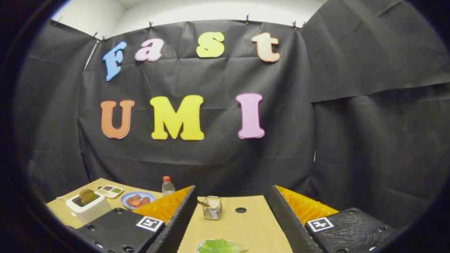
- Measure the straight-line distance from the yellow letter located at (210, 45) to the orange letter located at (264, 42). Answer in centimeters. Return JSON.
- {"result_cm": 37.7}
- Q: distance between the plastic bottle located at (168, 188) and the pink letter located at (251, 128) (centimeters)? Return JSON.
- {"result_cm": 60.1}
